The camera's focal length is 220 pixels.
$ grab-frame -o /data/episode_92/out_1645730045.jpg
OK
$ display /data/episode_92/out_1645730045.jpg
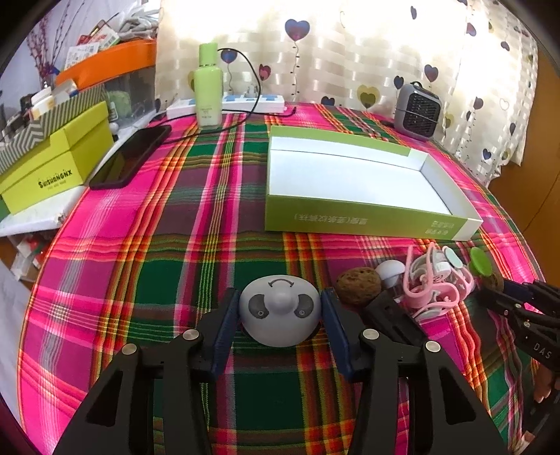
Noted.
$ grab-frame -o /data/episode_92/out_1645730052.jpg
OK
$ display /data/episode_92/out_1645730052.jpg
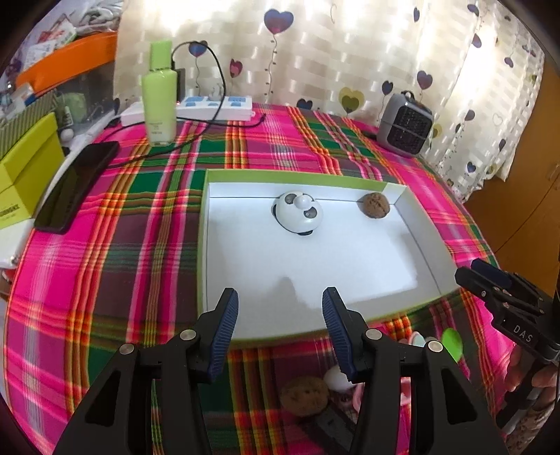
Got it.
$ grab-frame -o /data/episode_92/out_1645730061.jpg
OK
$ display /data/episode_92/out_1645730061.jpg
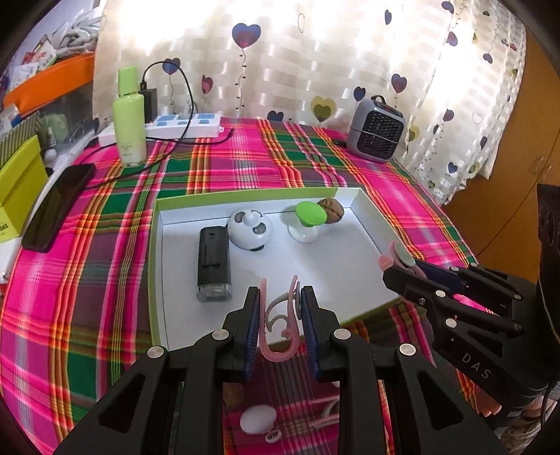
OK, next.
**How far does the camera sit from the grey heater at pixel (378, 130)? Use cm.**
The z-distance from the camera to the grey heater at pixel (378, 130) is 36.6 centimeters.

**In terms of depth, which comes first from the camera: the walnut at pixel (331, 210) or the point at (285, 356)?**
From the camera's viewpoint, the closer of the walnut at pixel (331, 210) and the point at (285, 356) is the point at (285, 356).

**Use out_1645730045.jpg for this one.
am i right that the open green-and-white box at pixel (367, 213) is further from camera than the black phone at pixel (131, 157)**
no

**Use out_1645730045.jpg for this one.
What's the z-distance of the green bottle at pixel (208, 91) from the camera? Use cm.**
The green bottle at pixel (208, 91) has a depth from the camera of 26.6 centimeters.

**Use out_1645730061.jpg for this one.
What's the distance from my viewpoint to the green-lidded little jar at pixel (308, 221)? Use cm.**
The image puts the green-lidded little jar at pixel (308, 221) at a depth of 20.5 centimeters.

